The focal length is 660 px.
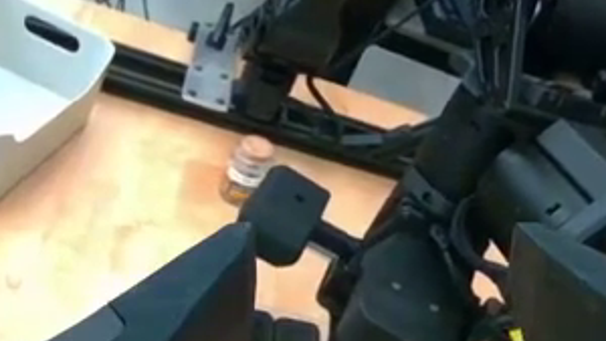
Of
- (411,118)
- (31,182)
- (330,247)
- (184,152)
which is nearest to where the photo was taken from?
(330,247)

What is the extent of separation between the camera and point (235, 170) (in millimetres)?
604

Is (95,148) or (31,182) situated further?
(95,148)

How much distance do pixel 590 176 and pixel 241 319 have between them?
8.02 inches

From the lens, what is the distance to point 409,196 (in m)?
0.334

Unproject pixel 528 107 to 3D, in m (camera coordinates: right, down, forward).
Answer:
(0.096, -0.027, 0.274)

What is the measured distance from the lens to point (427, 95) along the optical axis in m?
1.030

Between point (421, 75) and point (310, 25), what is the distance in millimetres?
443

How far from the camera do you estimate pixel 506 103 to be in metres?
0.272

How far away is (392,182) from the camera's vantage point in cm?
74.9

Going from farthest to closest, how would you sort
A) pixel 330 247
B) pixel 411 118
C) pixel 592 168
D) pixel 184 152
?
pixel 411 118, pixel 184 152, pixel 330 247, pixel 592 168

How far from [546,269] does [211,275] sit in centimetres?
4.6

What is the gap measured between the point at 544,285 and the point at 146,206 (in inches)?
20.08

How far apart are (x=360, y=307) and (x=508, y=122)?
0.107 m

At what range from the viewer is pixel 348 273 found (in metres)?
0.354

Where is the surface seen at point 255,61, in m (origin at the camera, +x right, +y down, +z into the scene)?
(-0.048, -0.113, 0.672)

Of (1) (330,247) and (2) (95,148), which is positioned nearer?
(1) (330,247)

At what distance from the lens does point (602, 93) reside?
11.77 inches

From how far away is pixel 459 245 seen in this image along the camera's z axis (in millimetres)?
315

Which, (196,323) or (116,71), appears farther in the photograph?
(116,71)

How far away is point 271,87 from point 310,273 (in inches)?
8.27

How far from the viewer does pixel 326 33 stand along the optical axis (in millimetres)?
628

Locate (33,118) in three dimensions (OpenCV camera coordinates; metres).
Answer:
(-0.244, -0.048, 0.596)
